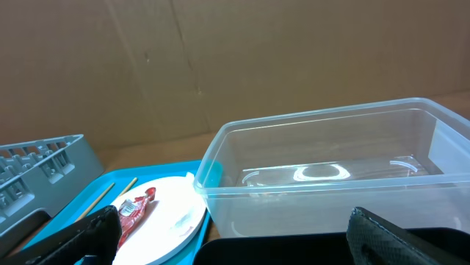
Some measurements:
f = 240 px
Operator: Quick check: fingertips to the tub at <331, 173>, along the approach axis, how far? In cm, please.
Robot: Around 25.1 cm
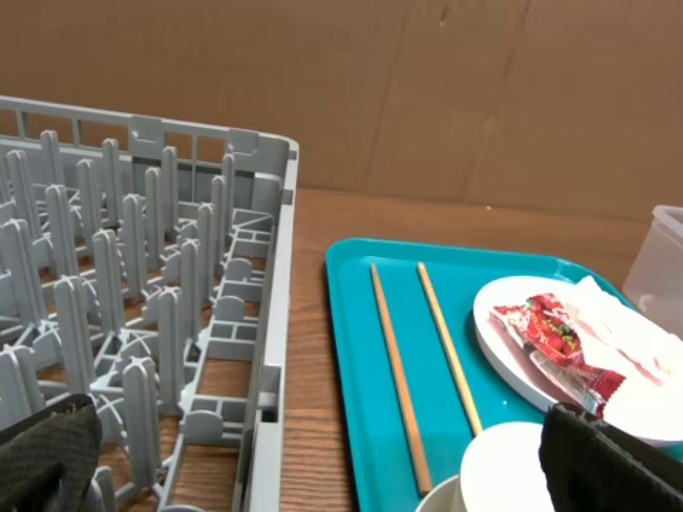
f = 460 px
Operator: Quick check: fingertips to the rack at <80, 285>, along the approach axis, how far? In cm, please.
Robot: Around 13.4 cm
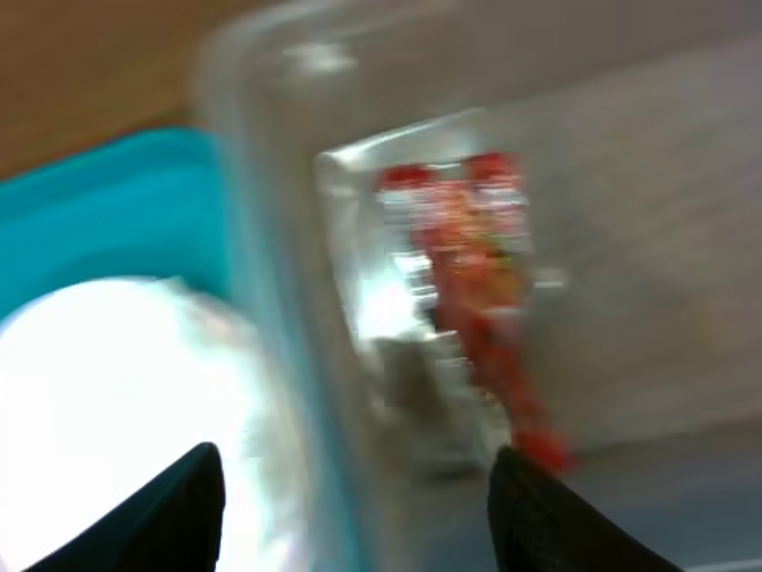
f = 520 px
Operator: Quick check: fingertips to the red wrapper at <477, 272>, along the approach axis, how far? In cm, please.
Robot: Around 11.5 cm
